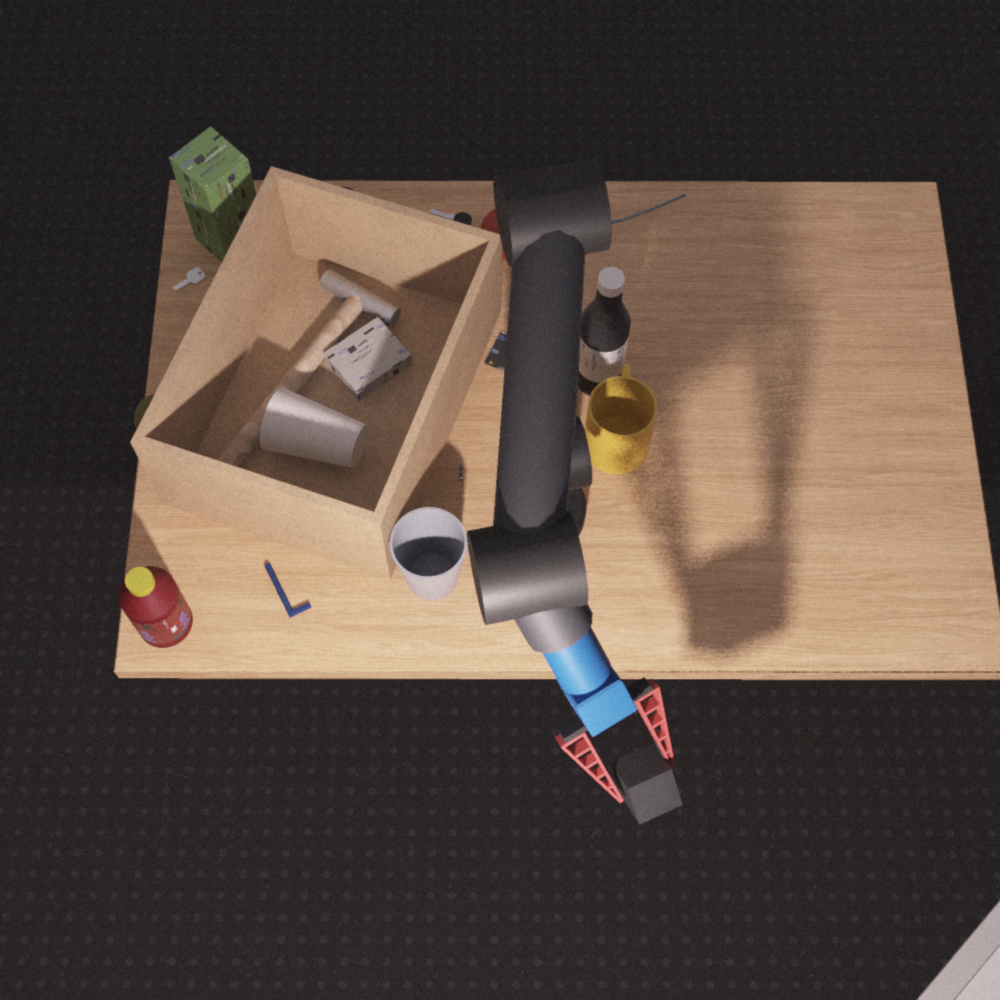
Which sits further from the lens, the key at (191, 278) or the bottle at (155, 606)?
the key

Camera-to-cup at (311, 430) range?
1.74 m

Guess how far the spot at (218, 941) is from the lens.
2.27 m

Ranking the spot at (541, 256) and the spot at (383, 373) by distance from the camera, which comes out farther?
the spot at (383, 373)

Depth to the spot at (359, 565), please.
1.73 m

Please report the distance between the lens and the spot at (464, 123).
2.92 m

